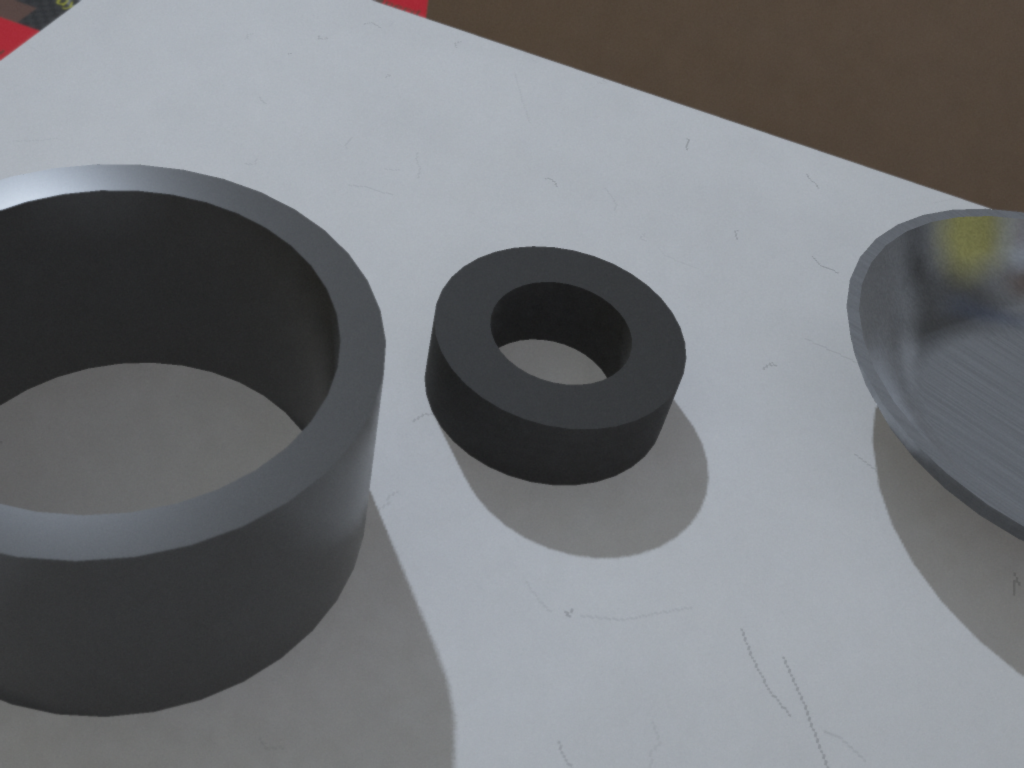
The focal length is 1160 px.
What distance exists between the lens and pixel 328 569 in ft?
0.685

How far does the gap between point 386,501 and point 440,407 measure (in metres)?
0.026

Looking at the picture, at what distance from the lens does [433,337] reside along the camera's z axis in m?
0.253

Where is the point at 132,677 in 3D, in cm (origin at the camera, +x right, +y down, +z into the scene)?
(-6.3, 4.9, 19.2)

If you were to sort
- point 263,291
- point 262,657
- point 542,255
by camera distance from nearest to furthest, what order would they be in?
1. point 262,657
2. point 263,291
3. point 542,255

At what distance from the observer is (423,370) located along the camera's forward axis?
0.268m

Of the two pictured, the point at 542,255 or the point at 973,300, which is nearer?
the point at 542,255

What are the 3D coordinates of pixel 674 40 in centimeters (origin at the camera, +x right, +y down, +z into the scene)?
(9.6, -20.3, 68.5)

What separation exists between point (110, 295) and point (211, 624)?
8.3cm

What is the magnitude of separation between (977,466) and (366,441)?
152mm

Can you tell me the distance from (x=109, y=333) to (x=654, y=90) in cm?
52.3

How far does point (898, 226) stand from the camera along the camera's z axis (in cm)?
29.5

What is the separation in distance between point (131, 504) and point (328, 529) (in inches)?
2.15

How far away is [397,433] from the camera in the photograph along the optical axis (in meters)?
0.254

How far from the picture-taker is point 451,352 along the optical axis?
0.809 ft

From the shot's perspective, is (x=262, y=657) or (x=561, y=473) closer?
(x=262, y=657)

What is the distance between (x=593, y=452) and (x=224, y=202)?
9.0 centimetres

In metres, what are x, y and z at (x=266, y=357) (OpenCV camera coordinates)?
(-0.052, -0.006, 0.245)

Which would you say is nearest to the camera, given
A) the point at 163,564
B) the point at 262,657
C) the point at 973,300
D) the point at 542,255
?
the point at 163,564

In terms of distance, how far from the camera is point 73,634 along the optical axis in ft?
0.591

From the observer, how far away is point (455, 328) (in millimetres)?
252

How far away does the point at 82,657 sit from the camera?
0.608 ft
